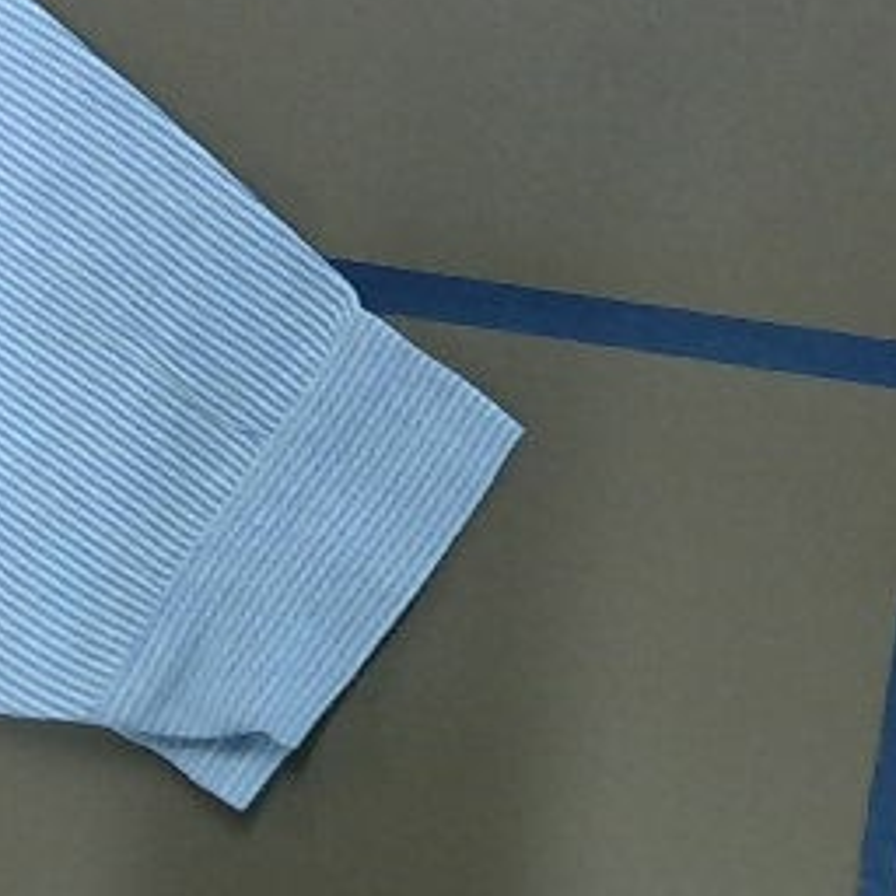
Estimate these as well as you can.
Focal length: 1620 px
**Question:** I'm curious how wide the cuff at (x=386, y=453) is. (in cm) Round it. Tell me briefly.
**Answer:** 4 cm wide.

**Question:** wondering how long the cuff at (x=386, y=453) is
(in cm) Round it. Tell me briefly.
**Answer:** around 10 cm

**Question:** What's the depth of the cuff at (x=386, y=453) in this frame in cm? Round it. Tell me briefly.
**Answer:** 35 cm or so.

